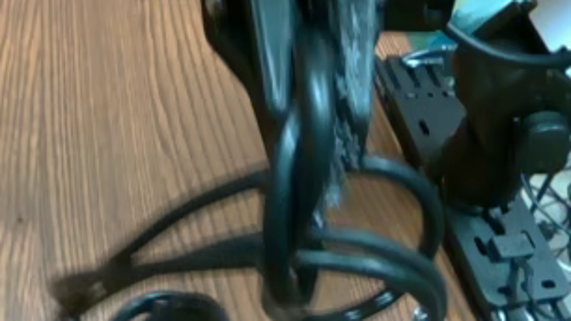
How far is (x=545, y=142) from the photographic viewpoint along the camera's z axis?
0.376 m

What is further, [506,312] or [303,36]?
[506,312]

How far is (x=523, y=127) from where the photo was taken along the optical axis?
0.373m

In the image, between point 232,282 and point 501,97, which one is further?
point 232,282

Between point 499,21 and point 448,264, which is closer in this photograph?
point 499,21

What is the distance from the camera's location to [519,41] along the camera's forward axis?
374 mm

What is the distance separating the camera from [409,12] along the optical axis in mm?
175

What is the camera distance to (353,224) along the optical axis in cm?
47.1

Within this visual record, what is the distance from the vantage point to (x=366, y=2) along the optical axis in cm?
10.9

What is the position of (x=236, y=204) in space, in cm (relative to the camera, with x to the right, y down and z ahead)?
(-3.8, 3.3, 46.1)

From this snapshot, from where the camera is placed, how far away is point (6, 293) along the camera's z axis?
1.263 feet

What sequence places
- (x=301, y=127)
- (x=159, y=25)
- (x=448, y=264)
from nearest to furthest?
(x=301, y=127), (x=448, y=264), (x=159, y=25)

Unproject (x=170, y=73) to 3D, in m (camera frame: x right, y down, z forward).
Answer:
(-0.102, -0.077, 0.529)

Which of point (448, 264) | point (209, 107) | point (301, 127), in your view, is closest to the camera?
point (301, 127)

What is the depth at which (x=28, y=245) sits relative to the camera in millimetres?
407

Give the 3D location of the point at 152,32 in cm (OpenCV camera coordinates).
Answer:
(-12.5, -11.9, 55.6)

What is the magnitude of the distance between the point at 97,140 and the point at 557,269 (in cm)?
35.4

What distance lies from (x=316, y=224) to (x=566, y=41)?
0.296m

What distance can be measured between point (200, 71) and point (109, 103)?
0.087m

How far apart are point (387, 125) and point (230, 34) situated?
40.6cm

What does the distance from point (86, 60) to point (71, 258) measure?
19.2 centimetres

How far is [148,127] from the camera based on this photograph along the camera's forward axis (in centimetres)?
48.8

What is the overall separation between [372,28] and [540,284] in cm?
38.1
